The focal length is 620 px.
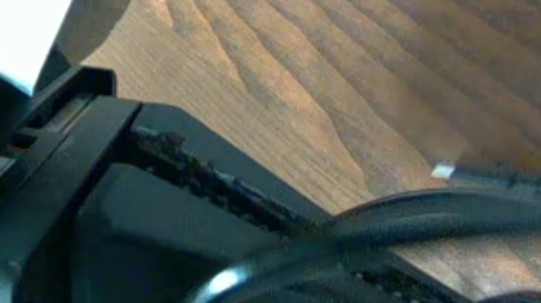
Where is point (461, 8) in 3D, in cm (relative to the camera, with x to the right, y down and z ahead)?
(6.6, -5.0, 24.0)

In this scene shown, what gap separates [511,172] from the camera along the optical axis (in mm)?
214

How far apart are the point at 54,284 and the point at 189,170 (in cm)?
4.3

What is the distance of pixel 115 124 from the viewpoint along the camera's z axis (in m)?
0.13

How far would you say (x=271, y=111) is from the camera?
0.946ft

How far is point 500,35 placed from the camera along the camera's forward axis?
9.02 inches

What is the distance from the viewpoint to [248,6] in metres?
0.32

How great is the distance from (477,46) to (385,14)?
4.2cm

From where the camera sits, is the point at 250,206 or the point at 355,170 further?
the point at 355,170

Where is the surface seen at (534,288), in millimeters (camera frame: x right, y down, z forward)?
(77, 42, 201)

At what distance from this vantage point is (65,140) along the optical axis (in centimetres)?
12.2

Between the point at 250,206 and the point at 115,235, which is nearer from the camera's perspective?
the point at 115,235

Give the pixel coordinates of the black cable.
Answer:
(400, 218)

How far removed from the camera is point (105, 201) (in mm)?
107

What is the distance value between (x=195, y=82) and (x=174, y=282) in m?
0.23

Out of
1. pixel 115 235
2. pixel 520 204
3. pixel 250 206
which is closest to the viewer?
pixel 115 235

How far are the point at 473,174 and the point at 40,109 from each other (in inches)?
5.87

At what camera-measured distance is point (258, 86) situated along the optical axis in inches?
11.72
